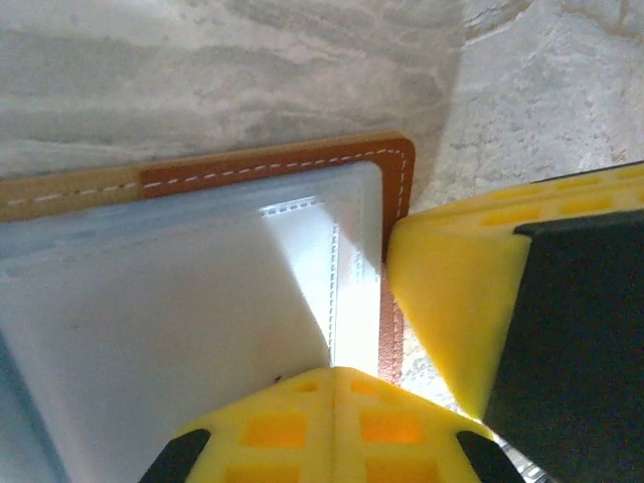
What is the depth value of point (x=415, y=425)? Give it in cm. 6.7
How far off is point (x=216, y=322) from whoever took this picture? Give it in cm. 7.1
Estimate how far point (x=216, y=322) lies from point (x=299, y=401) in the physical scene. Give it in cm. 2.1
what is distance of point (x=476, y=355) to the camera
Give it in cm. 6.7
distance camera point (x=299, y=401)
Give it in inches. 2.9
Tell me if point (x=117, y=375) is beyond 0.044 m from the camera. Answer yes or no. yes
